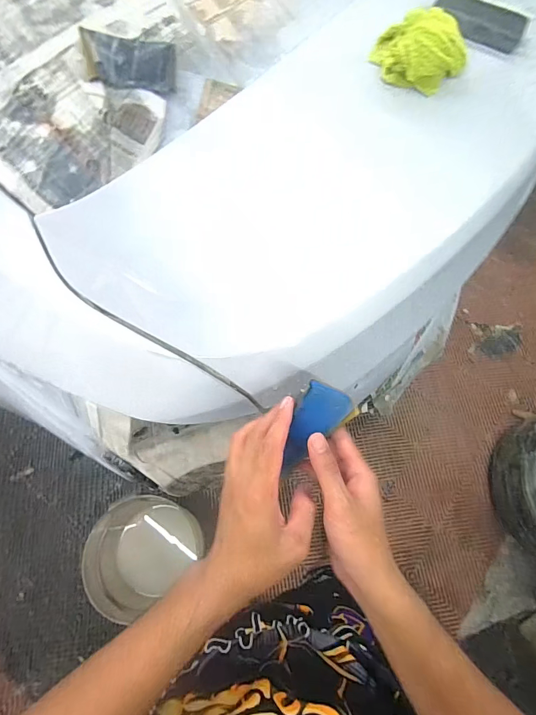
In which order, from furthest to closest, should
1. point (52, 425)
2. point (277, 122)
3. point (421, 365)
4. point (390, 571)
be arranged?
point (421, 365), point (52, 425), point (277, 122), point (390, 571)

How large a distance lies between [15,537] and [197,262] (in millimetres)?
1348

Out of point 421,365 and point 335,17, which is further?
point 421,365

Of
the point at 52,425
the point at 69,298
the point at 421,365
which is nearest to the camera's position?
the point at 69,298

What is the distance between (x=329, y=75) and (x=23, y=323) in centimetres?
53.2

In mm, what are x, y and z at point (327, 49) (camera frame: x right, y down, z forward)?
(86, -446, 534)

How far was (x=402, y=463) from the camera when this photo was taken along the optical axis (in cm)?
136.1

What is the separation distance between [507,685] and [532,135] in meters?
1.504

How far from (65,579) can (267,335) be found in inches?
50.15

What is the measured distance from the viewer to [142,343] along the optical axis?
0.401m

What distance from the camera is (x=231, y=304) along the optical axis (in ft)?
1.350

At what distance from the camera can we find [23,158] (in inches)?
16.82

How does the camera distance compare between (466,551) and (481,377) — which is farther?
(481,377)

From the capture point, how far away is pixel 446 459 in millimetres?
1359

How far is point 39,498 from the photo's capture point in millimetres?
1274

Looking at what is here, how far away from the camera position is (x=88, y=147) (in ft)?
1.464

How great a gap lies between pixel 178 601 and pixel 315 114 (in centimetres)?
60.3

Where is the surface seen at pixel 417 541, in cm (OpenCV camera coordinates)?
(52.1, 64.3, 125.6)

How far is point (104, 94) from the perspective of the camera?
1.458 ft

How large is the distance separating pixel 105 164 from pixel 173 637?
19.83 inches

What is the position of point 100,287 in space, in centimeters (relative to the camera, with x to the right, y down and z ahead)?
(-18.5, -7.7, 39.9)

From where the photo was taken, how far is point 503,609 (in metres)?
1.174

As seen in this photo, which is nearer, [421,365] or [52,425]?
[52,425]
